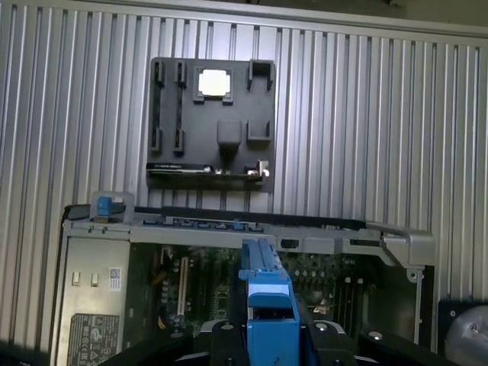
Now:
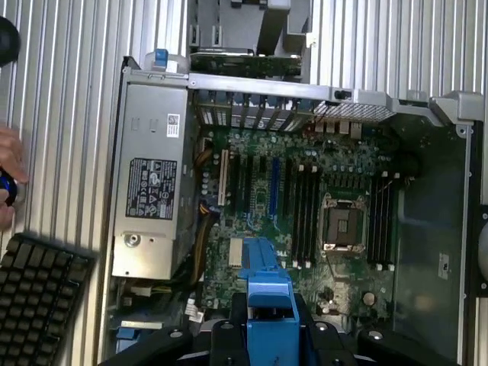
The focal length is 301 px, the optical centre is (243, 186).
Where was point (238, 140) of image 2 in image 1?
[199, 247]
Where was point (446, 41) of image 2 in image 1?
[414, 135]
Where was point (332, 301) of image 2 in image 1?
out of view
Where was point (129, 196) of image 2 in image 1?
[69, 353]
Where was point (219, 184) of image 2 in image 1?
[179, 293]
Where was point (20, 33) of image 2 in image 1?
out of view
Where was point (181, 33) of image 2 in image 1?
[142, 132]
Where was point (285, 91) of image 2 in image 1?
[230, 243]
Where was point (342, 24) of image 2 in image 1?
[308, 118]
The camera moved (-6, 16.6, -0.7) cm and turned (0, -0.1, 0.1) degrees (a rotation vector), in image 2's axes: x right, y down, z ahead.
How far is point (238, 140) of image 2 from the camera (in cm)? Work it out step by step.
Match in image 1: (199, 247)
Lens distortion: small
With the camera's turn undone = (199, 247) rotated by (0, 0.1, -0.1) degrees = (200, 247)
Parallax in y = 247 - 140 = 107 px
Pixels from centre = 247 - 186 = 61 px
Depth = (focal length × move down - pixels from centre × move ahead) / parallax = (301 × 16.6 - 61 × (-0.7)) / 107 = (4996.6 - (-42.7)) / 107 = 5039.3 / 107 = 47.1 cm
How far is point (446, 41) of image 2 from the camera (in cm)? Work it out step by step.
Match in image 1: (414, 135)
Lens distortion: small
With the camera's turn undone = (414, 135) rotated by (0, 0.1, -0.1) degrees = (415, 135)
Parallax in y = 135 - 41 = 94 px
Pixels from centre = 135 - 186 = -51 px
Depth = (focal length × move down - pixels from centre × move ahead) / parallax = (301 × 16.6 - (-51) × (-0.7)) / 94 = (4996.6 - 35.7) / 94 = 4960.9 / 94 = 52.8 cm
